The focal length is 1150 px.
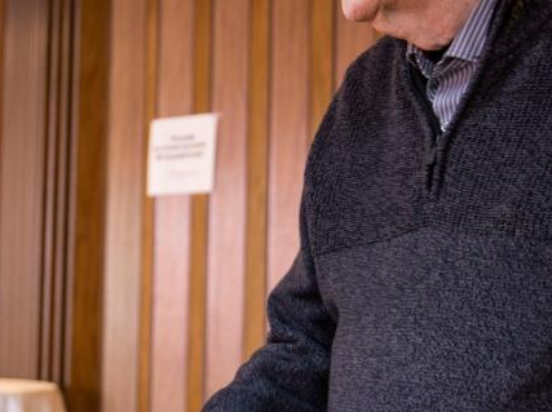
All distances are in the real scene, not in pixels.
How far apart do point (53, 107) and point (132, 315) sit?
807 mm

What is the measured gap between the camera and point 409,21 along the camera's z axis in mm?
1584

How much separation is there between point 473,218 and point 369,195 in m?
0.21

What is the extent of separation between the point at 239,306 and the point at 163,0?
109cm

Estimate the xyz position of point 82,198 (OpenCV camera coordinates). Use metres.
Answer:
(-0.69, -0.03, 4.05)

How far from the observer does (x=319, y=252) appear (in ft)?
5.52

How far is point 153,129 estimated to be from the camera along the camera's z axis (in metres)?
3.93

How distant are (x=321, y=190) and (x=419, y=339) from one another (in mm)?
346

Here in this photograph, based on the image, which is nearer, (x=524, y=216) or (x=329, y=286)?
(x=524, y=216)

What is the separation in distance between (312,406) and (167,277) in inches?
84.0

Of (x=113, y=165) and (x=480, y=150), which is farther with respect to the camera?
(x=113, y=165)

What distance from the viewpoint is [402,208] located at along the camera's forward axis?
4.95ft

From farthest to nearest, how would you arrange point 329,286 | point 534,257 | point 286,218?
1. point 286,218
2. point 329,286
3. point 534,257

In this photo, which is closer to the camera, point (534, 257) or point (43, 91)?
point (534, 257)

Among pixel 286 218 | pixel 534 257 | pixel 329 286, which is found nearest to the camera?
pixel 534 257

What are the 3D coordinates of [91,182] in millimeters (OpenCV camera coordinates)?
(-662, -83, 4080)

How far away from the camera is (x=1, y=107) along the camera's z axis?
4228 millimetres

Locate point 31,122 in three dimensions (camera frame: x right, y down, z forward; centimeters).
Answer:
(-89, -31, 413)

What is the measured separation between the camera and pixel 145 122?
397 centimetres

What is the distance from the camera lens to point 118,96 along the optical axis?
13.3 feet

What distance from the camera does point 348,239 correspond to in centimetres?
161

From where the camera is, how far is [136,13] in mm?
4011

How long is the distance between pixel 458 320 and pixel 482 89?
0.29 meters
